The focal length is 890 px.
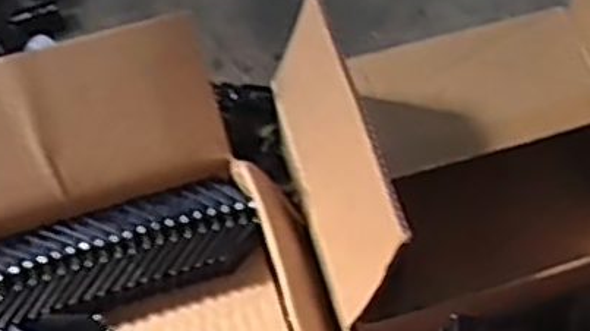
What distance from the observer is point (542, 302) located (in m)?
0.750

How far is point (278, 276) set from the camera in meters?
0.778

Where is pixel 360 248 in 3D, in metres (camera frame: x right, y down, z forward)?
(0.049, 0.062, 0.666)

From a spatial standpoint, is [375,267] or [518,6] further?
[518,6]

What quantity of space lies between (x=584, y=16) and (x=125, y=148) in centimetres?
43.3

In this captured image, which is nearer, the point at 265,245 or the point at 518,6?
the point at 265,245

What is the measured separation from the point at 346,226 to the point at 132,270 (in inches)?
8.49

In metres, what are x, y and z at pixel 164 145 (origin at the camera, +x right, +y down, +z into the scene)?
(-0.116, -0.018, 0.817)

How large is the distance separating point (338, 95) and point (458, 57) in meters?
0.195

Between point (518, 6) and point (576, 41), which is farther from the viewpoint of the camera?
point (518, 6)

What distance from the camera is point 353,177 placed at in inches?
25.97

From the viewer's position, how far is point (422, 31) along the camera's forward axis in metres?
1.074

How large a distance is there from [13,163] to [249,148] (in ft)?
0.860

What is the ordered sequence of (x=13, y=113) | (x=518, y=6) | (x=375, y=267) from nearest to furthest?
(x=375, y=267) < (x=13, y=113) < (x=518, y=6)

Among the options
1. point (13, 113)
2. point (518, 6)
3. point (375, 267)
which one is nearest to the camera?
point (375, 267)

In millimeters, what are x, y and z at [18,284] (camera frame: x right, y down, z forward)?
(-236, 103, 796)

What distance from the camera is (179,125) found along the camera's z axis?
2.674 feet

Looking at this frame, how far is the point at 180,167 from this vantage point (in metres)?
0.826

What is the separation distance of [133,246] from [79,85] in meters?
0.147

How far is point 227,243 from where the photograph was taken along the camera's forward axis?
0.801 meters

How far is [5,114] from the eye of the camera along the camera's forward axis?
2.582ft

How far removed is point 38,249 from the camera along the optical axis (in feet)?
2.700

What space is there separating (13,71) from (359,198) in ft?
1.063
